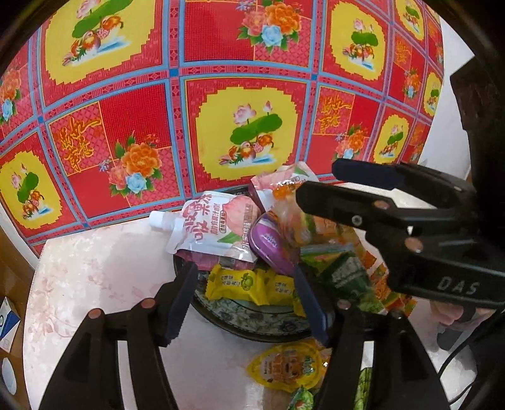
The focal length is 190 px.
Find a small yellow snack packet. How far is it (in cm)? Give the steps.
Pixel: (240, 285)
Endpoints: (207, 281), (264, 287)
Size in pixels = √((264 - 207)² + (287 - 281)²) = 57 px
Actual size ≈ 4.2 cm
Depth = focal length · actual size / size in pixels = 190 · 4.2 / 57 = 14.0 cm
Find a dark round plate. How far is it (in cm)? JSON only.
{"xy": [260, 323], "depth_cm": 12.0}
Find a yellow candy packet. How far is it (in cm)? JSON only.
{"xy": [288, 366], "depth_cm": 9.1}
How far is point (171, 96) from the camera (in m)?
0.141
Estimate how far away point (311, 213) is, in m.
0.099
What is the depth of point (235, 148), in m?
0.200
